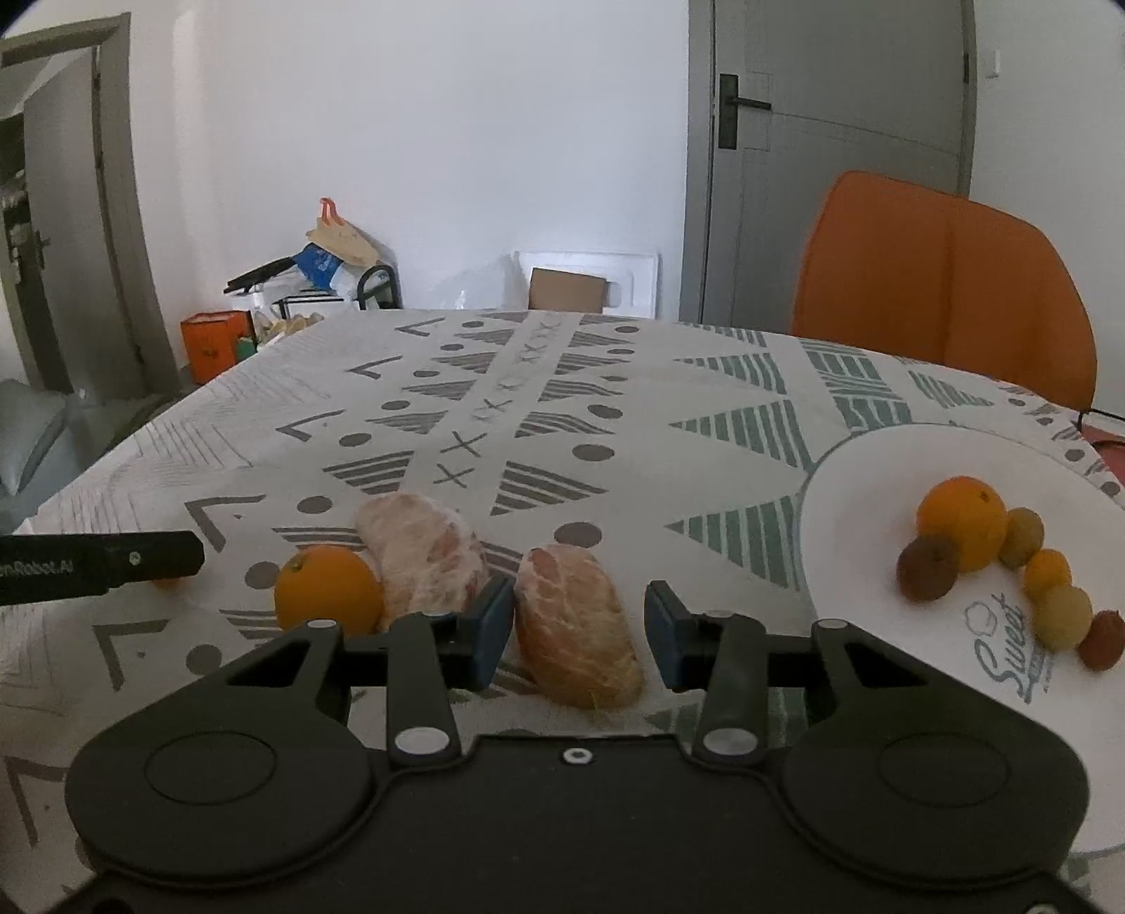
Prompt: If the frame stays fixed, which way must the picture move to put the white plate at (861, 499) in the centre, left or right?
Response: left

Prompt: Which way should the camera turn, left or right, for the white plate at (861, 499) to still be visible after whatever is at the centre of the current view has left the frame?
Response: right

